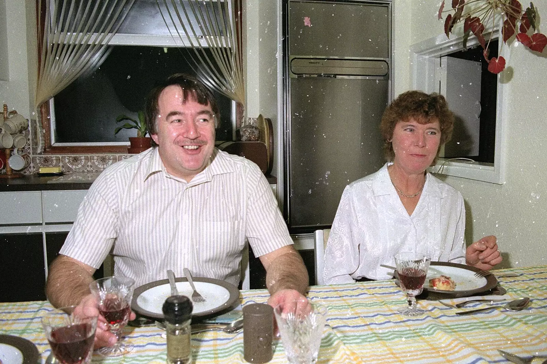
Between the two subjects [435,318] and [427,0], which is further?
[427,0]

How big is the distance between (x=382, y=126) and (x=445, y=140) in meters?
0.28

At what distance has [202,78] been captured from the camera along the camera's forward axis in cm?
357

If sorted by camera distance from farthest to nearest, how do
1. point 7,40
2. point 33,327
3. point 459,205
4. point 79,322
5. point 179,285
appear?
point 7,40
point 459,205
point 179,285
point 33,327
point 79,322

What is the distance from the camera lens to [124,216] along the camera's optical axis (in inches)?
59.7

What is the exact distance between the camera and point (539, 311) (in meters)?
1.11

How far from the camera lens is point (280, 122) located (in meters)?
2.92

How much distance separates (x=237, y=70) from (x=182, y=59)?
0.45 metres

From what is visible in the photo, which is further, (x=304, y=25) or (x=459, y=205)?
(x=304, y=25)

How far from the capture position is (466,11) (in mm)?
2303

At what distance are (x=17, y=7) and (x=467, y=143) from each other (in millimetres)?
3170

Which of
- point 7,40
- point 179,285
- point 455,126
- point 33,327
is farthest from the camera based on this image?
point 7,40

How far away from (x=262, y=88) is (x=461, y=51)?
4.71 feet

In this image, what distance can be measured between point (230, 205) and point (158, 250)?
29cm

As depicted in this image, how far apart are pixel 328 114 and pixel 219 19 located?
1.30m

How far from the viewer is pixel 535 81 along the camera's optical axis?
1.94 metres

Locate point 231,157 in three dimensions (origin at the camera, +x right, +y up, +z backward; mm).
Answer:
(-158, 92, -1688)

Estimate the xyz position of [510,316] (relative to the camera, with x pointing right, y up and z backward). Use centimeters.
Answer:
(58, -33, -108)

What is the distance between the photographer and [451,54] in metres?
2.77

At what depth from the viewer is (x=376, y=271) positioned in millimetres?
1688

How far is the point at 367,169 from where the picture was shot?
306 cm

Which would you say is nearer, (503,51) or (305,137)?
(503,51)

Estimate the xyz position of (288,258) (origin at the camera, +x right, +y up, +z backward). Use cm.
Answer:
(5, -25, -146)
